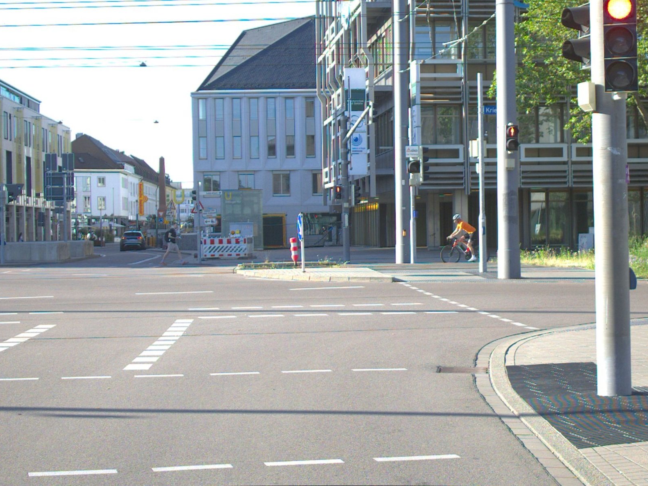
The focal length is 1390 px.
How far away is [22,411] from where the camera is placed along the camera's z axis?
10.8 m

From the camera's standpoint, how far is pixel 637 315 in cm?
2090

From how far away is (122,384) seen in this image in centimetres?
1257

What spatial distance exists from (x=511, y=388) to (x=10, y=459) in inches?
202

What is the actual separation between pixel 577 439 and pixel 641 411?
148cm

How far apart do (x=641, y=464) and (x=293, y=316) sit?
12283 millimetres

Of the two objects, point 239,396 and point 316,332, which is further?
point 316,332

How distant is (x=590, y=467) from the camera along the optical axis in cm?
841

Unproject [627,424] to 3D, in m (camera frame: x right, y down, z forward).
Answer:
(2.19, 1.30, 10.00)

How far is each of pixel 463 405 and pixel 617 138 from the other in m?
58.6

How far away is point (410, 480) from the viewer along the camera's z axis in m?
8.09

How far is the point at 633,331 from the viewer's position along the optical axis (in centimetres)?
1755

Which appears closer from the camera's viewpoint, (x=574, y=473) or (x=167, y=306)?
(x=574, y=473)

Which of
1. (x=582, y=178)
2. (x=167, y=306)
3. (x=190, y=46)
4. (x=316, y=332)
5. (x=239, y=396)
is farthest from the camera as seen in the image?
(x=582, y=178)

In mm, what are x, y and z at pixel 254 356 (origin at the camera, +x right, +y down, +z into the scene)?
(-748, 1208, 14873)

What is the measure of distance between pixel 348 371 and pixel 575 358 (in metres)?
2.61

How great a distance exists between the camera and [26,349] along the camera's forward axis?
1600 cm

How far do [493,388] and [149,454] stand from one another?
4345mm

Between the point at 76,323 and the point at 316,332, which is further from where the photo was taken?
the point at 76,323

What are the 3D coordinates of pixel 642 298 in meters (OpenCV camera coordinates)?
(5.61, 0.96, 24.39)

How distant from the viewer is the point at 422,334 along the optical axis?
17.6 m

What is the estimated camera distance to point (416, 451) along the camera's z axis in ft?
29.7

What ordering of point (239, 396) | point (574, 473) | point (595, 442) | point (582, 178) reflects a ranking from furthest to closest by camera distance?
point (582, 178)
point (239, 396)
point (595, 442)
point (574, 473)
